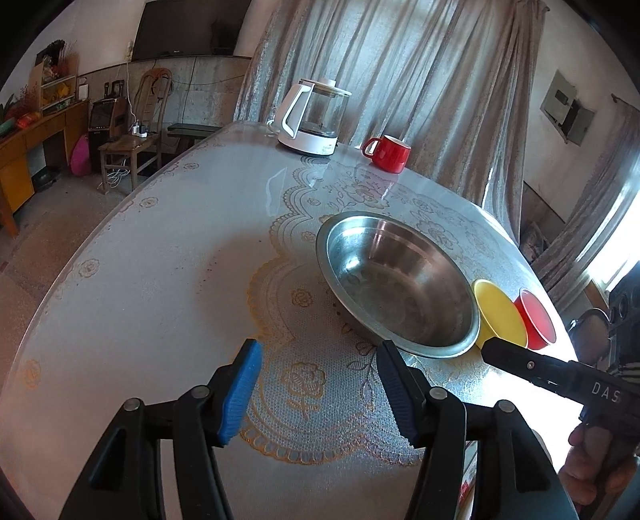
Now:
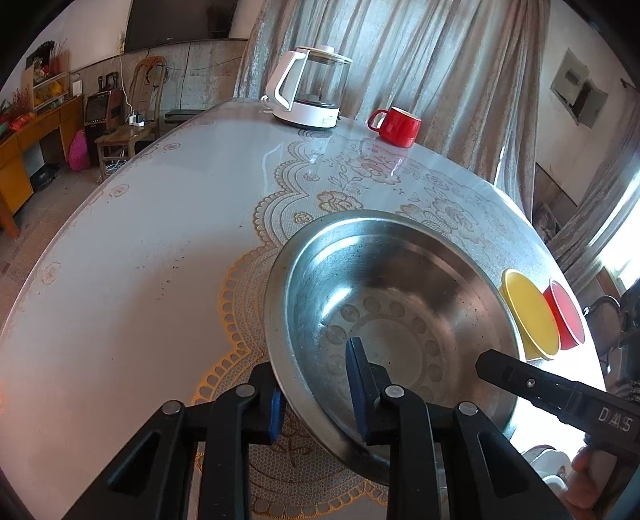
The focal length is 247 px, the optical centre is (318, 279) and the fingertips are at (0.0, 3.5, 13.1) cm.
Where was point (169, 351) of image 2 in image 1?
[209, 333]
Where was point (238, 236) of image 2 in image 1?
[259, 248]
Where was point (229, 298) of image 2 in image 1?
[254, 295]
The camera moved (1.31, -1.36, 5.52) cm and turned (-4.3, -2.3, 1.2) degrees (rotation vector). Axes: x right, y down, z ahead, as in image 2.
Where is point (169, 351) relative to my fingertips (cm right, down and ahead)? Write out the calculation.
Match in image 1: (209, 333)
Lens distortion: too large to triangulate
Depth by eye ≈ 12.3 cm
Right of the camera ≈ -8.9 cm
Down from the camera ≈ 4.3 cm
Offset = (right, down, depth) − fingertips = (-8.9, 4.3, 12.3) − (0.0, 3.5, 13.1) = (-8.9, 0.8, -0.8) cm
If I closed now, would that point be between the fingertips? no
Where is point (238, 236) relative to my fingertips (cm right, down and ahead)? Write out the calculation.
Match in image 1: (259, 248)
Lens distortion: small
Without the rotation = (259, 248) rotated by (4.3, 2.3, -1.2) degrees = (268, 230)
Shift in x = 268 − 238 = 30 px
Pixels from centre = 268 − 318 = -50 px
Depth = (focal length × move right − pixels from centre × move ahead) / shift = (247 × 1.31 − (-50) × 5.52) / 30 = (323.57 − (-276)) / 30 = 599.57 / 30 = 20.0 cm
Right of the camera ≈ -6.8 cm
Down from the camera ≈ -3.7 cm
Offset = (right, down, depth) − fingertips = (-6.8, -3.7, 20.0) − (0.0, 3.5, 13.1) = (-6.8, -7.2, 6.9) cm
If I closed now, would that point be between the fingertips? no
